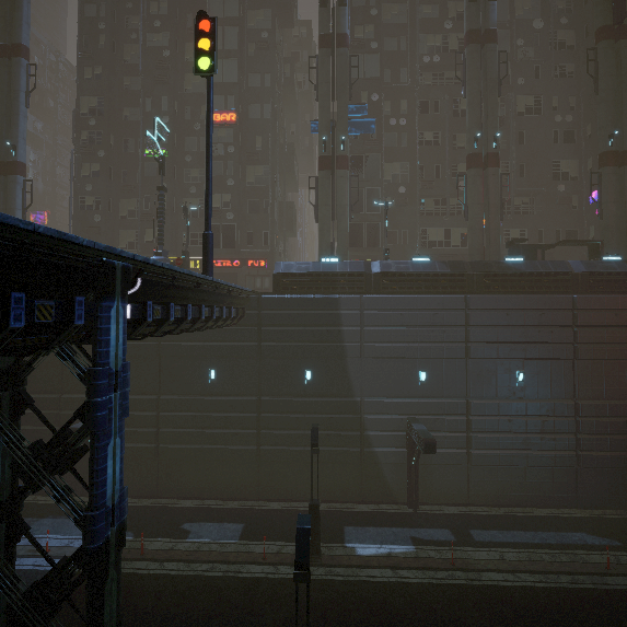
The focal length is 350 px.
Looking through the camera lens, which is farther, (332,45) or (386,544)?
(332,45)

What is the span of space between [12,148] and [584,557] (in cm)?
4264

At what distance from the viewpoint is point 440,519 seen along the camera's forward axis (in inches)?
747

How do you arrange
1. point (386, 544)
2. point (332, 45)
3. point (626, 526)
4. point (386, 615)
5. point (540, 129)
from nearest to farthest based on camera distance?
1. point (386, 615)
2. point (386, 544)
3. point (626, 526)
4. point (332, 45)
5. point (540, 129)

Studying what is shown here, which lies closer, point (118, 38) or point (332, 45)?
point (332, 45)

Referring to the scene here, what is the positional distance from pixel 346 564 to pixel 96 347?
46.9 feet

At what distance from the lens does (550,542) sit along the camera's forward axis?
17124mm

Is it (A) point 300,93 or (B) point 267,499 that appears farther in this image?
(A) point 300,93

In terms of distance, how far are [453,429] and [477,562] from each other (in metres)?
6.24

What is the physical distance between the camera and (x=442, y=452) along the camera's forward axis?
20183 mm

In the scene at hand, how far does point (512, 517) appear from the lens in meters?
19.2

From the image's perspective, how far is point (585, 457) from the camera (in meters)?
19.8

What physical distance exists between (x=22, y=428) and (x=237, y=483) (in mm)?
13345

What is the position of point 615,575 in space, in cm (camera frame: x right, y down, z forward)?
(1263, 1089, 1507)

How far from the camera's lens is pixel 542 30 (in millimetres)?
30738

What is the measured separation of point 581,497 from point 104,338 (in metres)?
25.2

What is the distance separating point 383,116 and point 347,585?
33.4 meters

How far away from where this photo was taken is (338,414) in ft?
67.7

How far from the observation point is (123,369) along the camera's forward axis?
326 inches

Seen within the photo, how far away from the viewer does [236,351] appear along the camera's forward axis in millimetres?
20680

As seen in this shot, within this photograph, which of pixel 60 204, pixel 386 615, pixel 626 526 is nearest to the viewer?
pixel 386 615

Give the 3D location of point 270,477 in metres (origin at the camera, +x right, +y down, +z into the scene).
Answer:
(-2.48, 9.52, 20.84)

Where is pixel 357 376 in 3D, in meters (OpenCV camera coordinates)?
(2.57, 3.66, 20.60)
